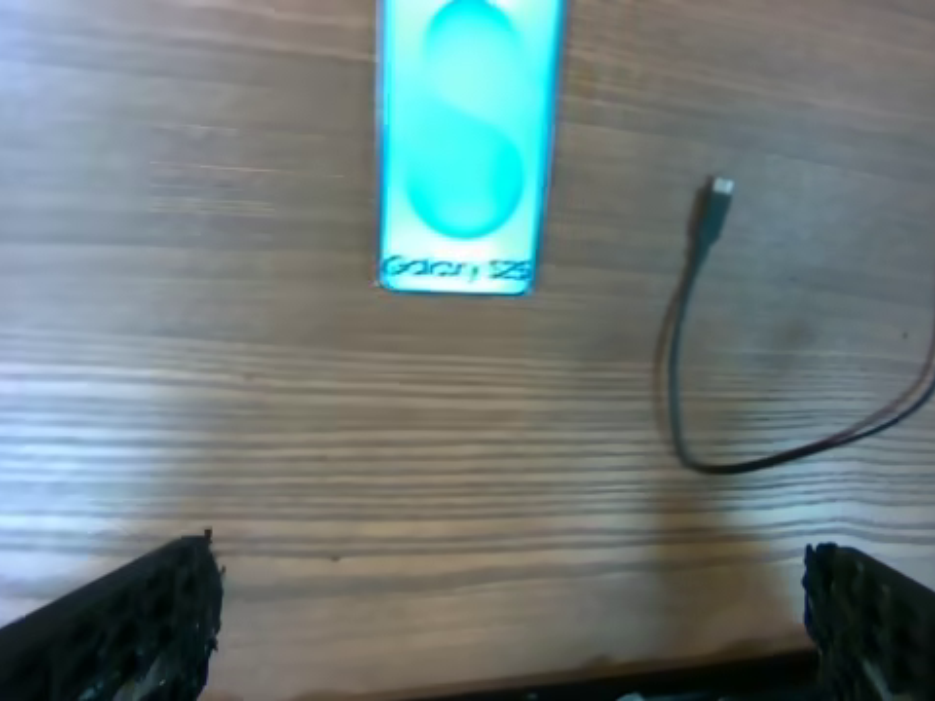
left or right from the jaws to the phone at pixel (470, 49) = left
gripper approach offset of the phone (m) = 0.207
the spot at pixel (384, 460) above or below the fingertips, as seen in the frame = above
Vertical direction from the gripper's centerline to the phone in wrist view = up
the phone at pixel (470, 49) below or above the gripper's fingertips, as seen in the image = above
